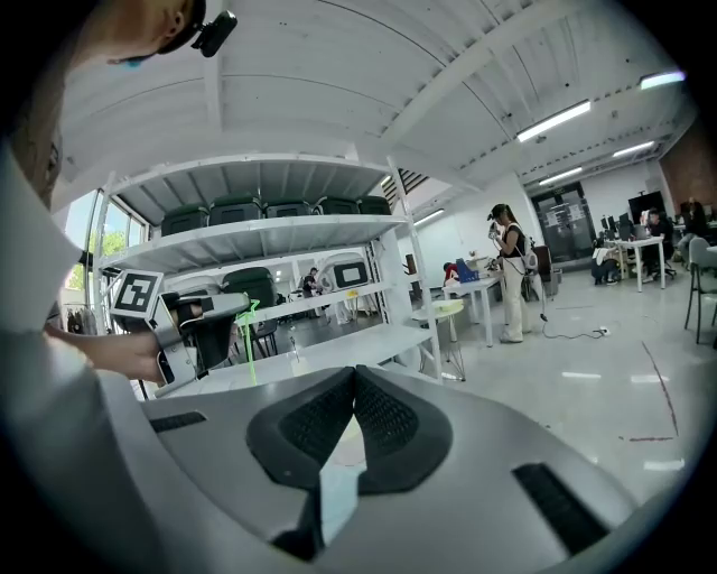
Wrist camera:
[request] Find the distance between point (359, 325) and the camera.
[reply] around 10.9 feet
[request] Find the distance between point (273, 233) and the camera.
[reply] around 2.9 feet
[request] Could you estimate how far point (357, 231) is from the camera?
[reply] around 4.1 feet
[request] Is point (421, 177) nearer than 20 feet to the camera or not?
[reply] yes
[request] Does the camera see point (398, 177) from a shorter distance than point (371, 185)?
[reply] yes
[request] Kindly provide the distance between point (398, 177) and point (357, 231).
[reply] around 1.8 feet
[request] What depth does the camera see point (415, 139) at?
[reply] around 6.6 feet
